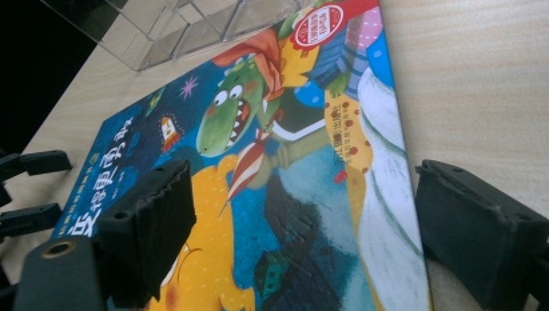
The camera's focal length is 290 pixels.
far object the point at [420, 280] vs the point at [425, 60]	point at [425, 60]
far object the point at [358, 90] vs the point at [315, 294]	point at [358, 90]
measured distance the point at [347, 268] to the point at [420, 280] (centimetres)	1.9
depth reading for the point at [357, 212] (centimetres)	9.3
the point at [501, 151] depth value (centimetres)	10.0
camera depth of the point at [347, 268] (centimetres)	8.6
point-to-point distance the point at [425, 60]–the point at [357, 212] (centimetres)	8.7
